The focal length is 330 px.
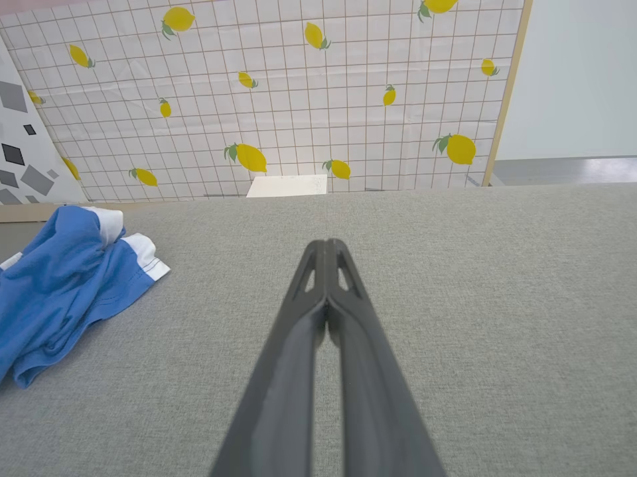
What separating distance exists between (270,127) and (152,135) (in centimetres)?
33.6

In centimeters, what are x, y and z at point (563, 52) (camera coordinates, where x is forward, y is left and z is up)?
(87.8, -69.1, 52.8)

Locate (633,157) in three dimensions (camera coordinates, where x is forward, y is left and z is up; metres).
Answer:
(1.065, -1.071, 0.276)

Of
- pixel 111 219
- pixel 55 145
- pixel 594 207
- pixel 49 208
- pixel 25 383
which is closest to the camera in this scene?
pixel 25 383

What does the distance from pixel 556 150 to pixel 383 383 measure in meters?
1.306

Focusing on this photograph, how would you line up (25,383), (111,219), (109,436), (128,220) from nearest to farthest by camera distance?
1. (109,436)
2. (25,383)
3. (111,219)
4. (128,220)

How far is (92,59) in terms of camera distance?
2.495 feet

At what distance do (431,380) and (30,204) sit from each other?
4.446 ft

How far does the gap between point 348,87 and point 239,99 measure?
0.280 m

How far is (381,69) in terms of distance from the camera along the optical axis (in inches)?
30.08

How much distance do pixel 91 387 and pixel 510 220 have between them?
0.419 metres

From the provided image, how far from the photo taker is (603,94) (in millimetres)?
942

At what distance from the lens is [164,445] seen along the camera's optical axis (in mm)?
201

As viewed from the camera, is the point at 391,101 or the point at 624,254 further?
the point at 391,101

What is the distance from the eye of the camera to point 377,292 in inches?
11.10

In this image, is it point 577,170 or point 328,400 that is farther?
point 577,170

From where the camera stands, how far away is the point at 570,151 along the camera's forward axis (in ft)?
3.474

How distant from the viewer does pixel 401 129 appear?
0.854 m

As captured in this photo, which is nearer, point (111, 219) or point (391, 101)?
point (111, 219)

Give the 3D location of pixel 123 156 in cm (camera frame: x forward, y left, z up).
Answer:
(92.9, 57.7, 24.3)

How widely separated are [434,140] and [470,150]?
10.8 centimetres

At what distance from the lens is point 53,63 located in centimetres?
76.6

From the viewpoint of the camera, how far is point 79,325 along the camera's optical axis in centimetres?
26.0
